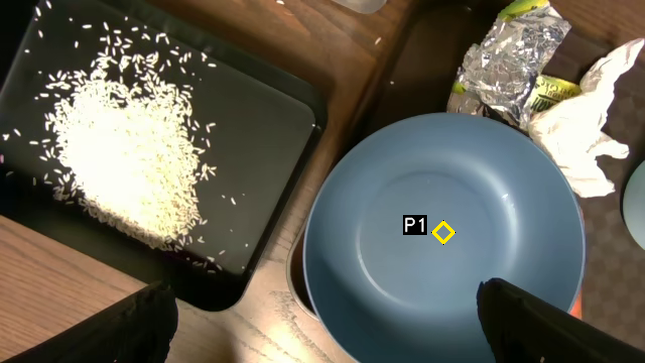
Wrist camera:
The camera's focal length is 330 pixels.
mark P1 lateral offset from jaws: Right 101 mm.
